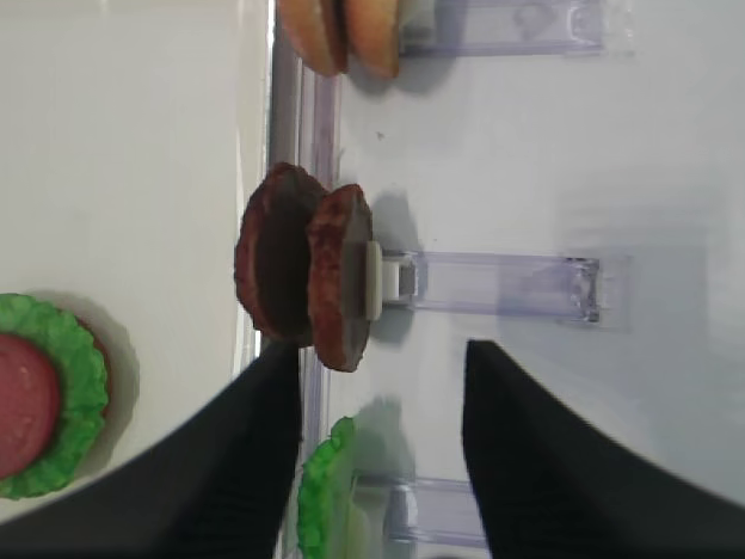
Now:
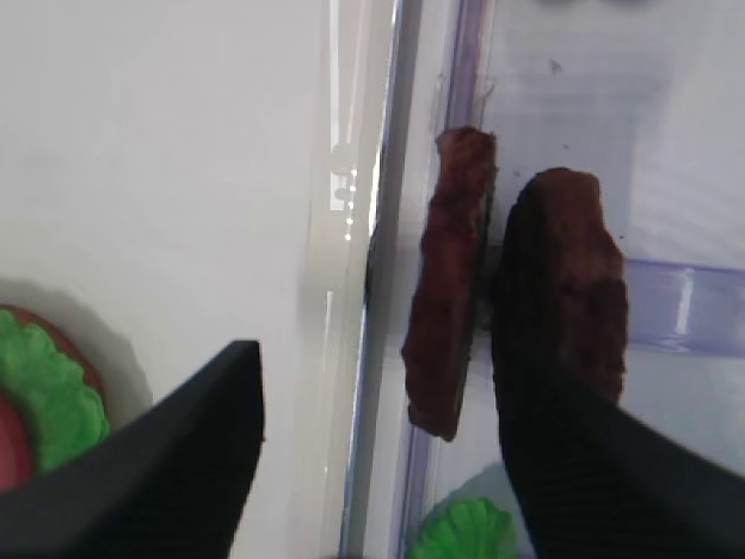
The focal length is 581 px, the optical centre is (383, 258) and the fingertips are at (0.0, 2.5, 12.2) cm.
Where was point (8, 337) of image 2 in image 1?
[51, 317]
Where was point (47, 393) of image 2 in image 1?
[71, 354]
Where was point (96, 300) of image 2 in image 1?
[107, 302]
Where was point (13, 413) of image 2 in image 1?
[51, 369]
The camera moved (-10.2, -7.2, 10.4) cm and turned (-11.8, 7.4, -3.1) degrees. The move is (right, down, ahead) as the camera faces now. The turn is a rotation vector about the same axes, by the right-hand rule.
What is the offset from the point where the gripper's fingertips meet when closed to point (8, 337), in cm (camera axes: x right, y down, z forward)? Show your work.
Same point in image 1: (51, 317)
Lens distortion: small
Corrected for the turn = (51, 317) rotated by (11.8, -7.4, 3.1) degrees = (-58, 175)
Disparity in y = 175 - 337 = -162 px
Pixels from centre = 175 - 258 = -83 px
Depth = (focal length × move down - pixels from centre × move ahead) / disparity = (581 × (-7.2) - (-83) × 10.4) / (-162) = (-4183.2 - (-863.2)) / (-162) = -3320 / (-162) = 20.5 cm
Right of the camera ≈ -13.0 cm
Down from the camera ≈ 2.8 cm
From the fingertips = (right, down, depth) - fingertips = (-13.0, 2.8, 20.5) - (0.0, 2.5, 12.2) = (-13.0, 0.3, 8.3) cm
If I closed now, would that point be between the fingertips? no
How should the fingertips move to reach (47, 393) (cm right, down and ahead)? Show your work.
Same point in image 1: (71, 354)
Lens distortion: small
Corrected for the turn = (71, 354) rotated by (11.8, -7.4, 3.1) degrees = (-32, 216)
Disparity in y = 216 - 393 = -177 px
Pixels from centre = 216 - 258 = -42 px
Depth = (focal length × move down - pixels from centre × move ahead) / disparity = (581 × (-7.2) - (-42) × 10.4) / (-177) = (-4183.2 - (-436.8)) / (-177) = -3746.4 / (-177) = 21.2 cm
Right of the camera = (x - centre x) × depth / focal length = (47 - 383) × 21.2 / 581 = -12.3 cm
Down from the camera = (y - centre y) × depth / focal length = (393 - 258) × 21.2 / 581 = 4.9 cm
From the fingertips = (right, down, depth) - fingertips = (-12.3, 4.9, 21.2) - (0.0, 2.5, 12.2) = (-12.3, 2.4, 9.0) cm
If I closed now, would that point be between the fingertips? no
